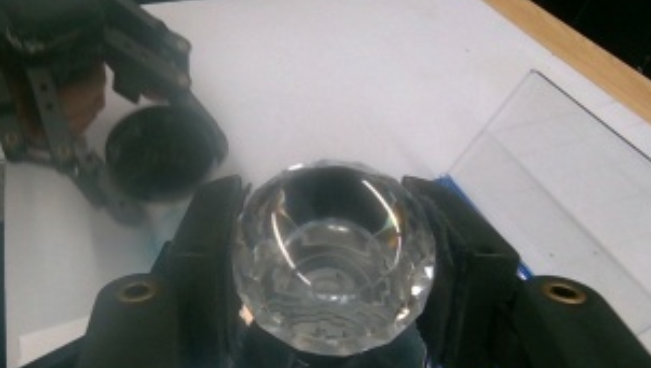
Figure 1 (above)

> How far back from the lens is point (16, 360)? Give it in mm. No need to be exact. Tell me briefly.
Depth: 213 mm.
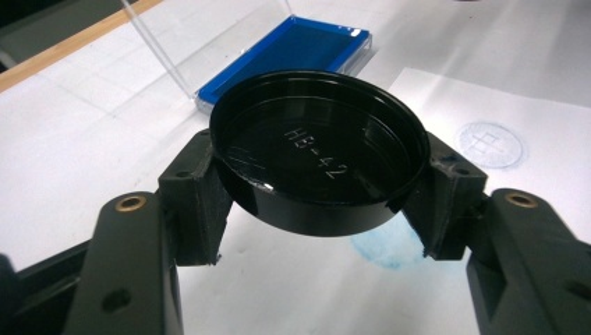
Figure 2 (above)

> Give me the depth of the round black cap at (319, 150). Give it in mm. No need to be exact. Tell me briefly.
101 mm.
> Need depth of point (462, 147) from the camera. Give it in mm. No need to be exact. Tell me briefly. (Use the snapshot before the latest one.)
370 mm, roughly.
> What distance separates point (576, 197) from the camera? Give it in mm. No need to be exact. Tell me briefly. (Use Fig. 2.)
161 mm.
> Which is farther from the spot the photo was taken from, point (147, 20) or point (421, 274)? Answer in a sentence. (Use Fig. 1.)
Point (147, 20) is farther.
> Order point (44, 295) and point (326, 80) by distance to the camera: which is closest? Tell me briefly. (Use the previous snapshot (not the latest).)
Point (44, 295).
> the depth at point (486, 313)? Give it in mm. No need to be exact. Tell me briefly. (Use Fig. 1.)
78 mm.
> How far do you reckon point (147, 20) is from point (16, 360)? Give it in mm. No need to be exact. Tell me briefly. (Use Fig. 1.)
Somewhere around 185 mm.
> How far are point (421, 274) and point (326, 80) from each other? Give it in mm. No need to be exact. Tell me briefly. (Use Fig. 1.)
~347 mm
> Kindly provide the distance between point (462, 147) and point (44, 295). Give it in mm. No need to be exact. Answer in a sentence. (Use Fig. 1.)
That's roughly 302 mm.
